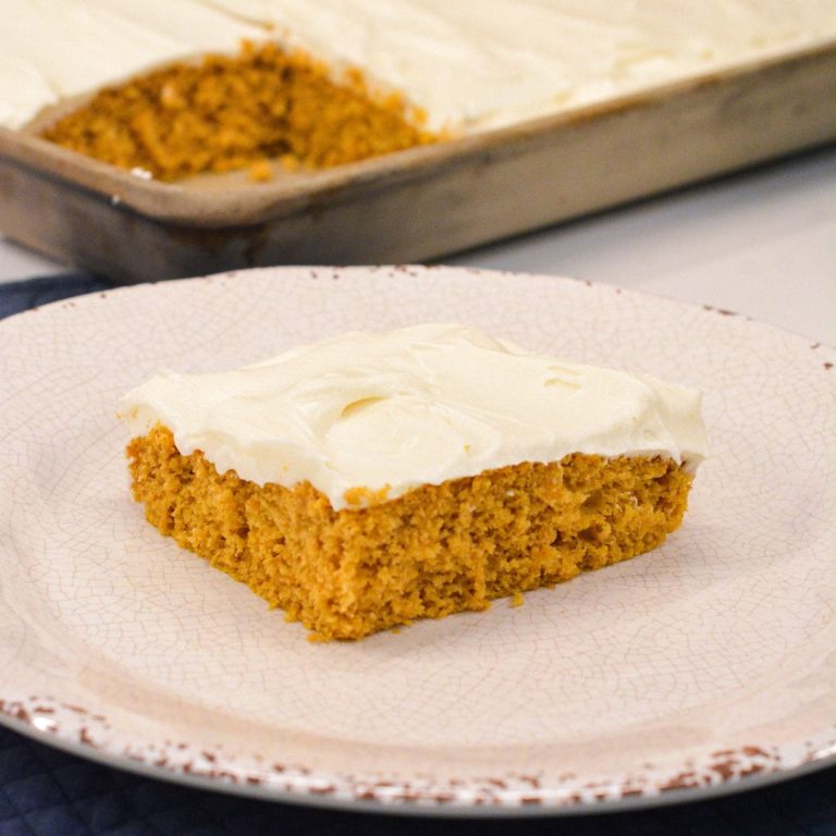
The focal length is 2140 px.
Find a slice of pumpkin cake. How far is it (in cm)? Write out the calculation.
Location: (409, 472)
Edge pixels: (135, 477), (697, 464)
Span in the image = sqrt((697 - 135)^2 + (477 - 464)^2) = 562 px
Real span ≈ 9.3 cm
Distance from the camera = focal length * real span / span in the image = 2140 * 9.3 / 562 = 35.4 cm
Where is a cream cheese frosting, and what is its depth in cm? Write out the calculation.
Location: (413, 410)
Edge pixels: (121, 415), (696, 410)
Span in the image = sqrt((696 - 121)^2 + (415 - 410)^2) = 575 px
Real span ≈ 9.6 cm
Distance from the camera = focal length * real span / span in the image = 2140 * 9.6 / 575 = 35.7 cm
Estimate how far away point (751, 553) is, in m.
0.370
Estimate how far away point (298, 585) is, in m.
0.346
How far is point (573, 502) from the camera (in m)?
0.359
